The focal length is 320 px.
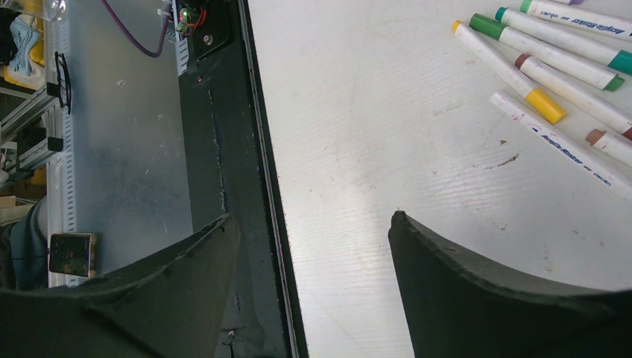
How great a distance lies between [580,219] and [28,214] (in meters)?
1.19

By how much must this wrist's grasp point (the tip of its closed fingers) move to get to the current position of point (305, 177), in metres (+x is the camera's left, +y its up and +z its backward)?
(0.012, 0.022, -0.216)

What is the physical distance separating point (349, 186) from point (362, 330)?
14.5 centimetres

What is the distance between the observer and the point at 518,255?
0.849 feet

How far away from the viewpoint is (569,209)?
0.802 ft

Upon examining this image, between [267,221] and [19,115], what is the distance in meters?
0.77

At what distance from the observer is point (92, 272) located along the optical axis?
0.57 m

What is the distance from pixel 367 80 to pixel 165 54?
366 mm

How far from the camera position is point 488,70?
11.01 inches

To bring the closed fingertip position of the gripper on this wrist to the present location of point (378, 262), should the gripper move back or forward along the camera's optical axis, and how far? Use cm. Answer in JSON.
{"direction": "forward", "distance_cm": 16.7}

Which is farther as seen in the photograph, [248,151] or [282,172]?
[248,151]

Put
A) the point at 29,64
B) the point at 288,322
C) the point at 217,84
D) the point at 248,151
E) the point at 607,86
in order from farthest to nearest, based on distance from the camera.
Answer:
the point at 29,64 > the point at 217,84 > the point at 248,151 > the point at 288,322 > the point at 607,86

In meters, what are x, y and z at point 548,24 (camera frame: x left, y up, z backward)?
(-0.183, 0.124, -0.252)

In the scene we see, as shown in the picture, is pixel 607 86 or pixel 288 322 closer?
pixel 607 86

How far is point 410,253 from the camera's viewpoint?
0.386 feet

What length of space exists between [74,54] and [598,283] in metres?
0.92

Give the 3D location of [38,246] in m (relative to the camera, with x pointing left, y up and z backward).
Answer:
(0.740, -0.172, -0.847)

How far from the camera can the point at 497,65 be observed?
0.879 feet

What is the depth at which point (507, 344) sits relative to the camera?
0.200 feet

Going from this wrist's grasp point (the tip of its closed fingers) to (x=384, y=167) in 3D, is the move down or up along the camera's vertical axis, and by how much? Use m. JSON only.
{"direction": "up", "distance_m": 0.032}

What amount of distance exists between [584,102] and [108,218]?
0.67 m

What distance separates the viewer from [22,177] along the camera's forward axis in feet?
2.56

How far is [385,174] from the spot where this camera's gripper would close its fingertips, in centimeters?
18.5

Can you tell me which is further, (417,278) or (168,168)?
(168,168)

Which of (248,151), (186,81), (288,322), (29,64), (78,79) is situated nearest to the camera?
(288,322)

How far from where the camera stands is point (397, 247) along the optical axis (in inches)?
5.36

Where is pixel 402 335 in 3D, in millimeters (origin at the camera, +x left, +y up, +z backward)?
(-81, -144, -299)
